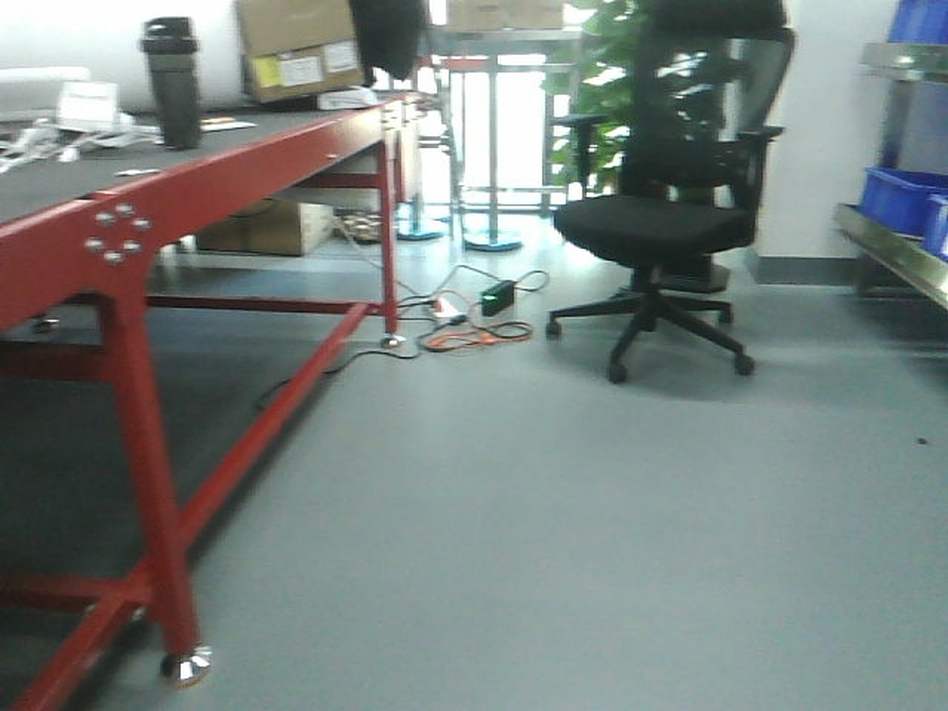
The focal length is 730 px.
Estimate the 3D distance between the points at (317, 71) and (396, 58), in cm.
70.2
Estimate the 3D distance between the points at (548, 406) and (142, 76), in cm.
136.0
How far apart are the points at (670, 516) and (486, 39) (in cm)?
239.8
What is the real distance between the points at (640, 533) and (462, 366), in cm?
92.7
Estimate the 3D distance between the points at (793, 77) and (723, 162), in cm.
64.7
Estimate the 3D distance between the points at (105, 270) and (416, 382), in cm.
138.6
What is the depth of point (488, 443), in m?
1.96
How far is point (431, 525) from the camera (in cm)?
159.5
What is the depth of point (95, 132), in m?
1.26
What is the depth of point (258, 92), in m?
1.89
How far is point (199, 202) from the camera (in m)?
1.13
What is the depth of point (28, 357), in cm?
103.3
